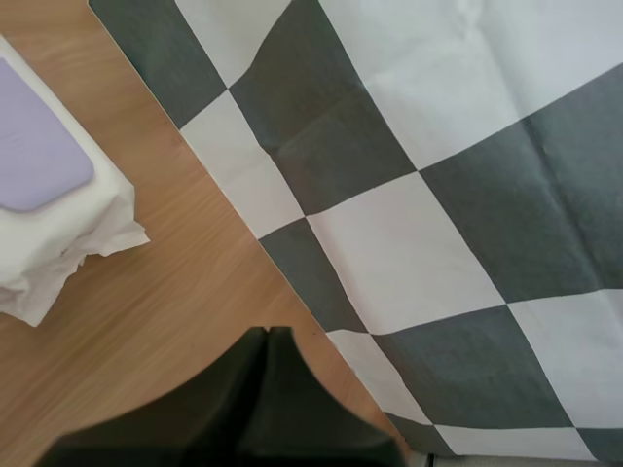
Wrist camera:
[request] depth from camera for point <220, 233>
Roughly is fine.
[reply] Close to 0.43 metres.
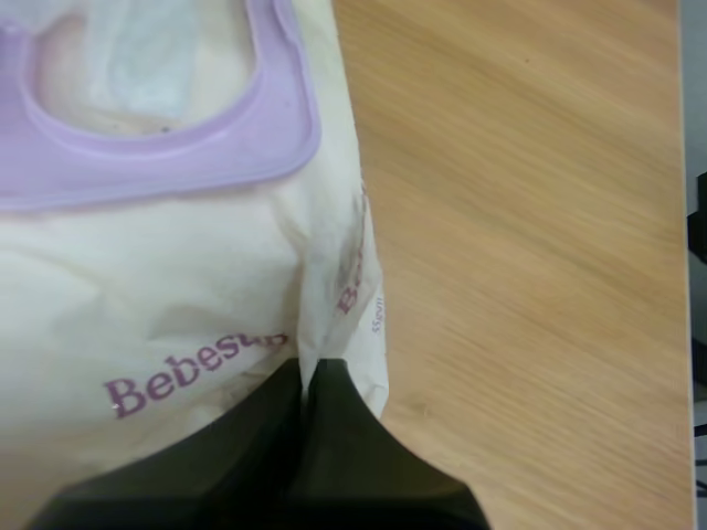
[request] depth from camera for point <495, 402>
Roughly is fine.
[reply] Close to 0.17 metres.
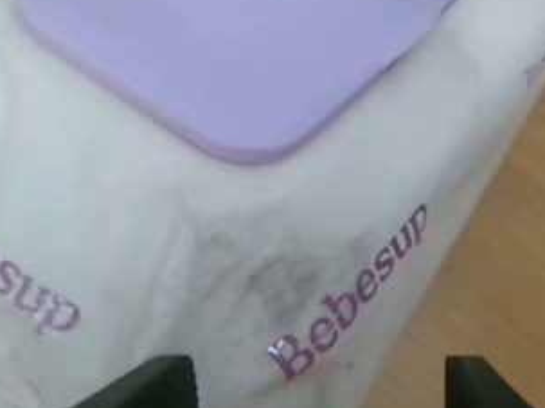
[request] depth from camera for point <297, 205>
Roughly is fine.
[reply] Close to 0.13 metres.
